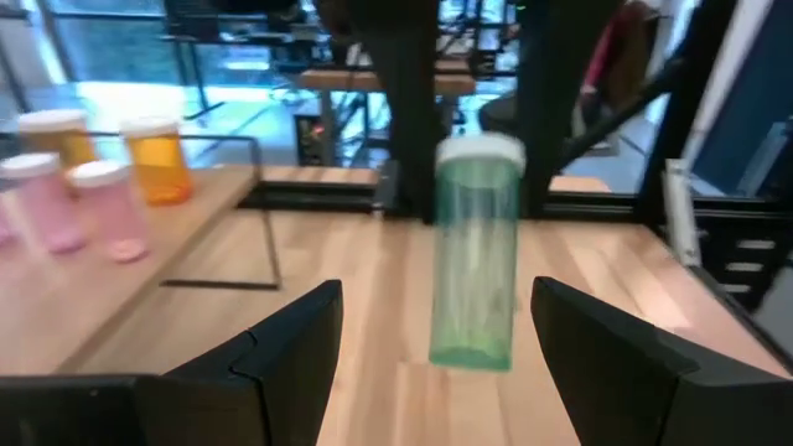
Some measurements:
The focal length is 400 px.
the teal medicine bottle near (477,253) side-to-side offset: right 10 mm
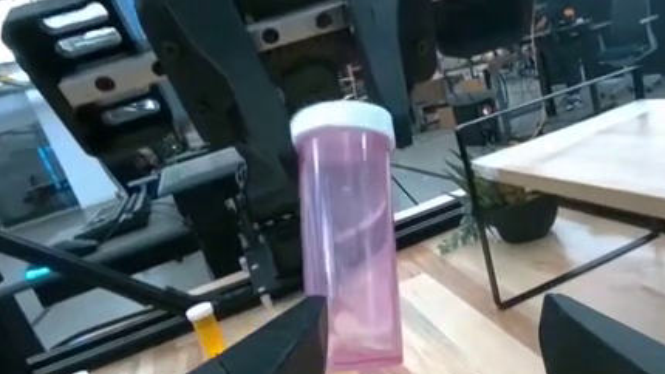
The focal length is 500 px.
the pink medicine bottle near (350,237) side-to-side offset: left 20 mm
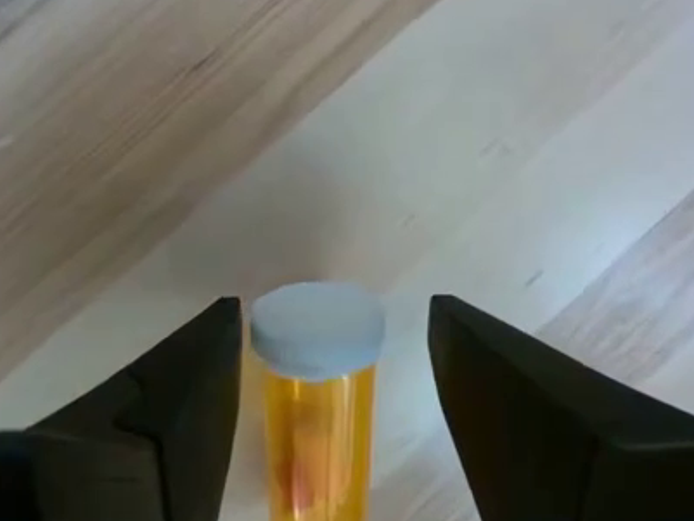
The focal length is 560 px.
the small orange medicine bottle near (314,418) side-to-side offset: left 4 mm
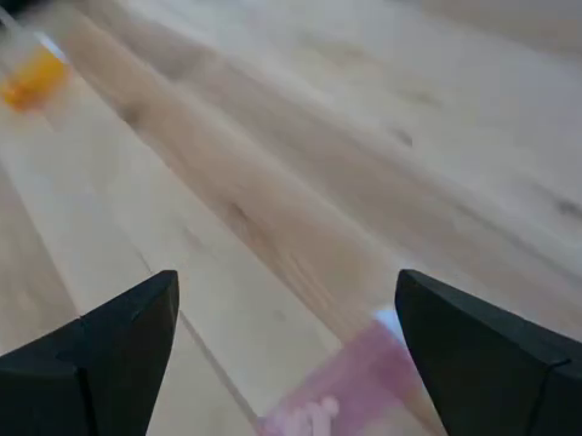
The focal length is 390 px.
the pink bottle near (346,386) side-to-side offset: right 25 mm
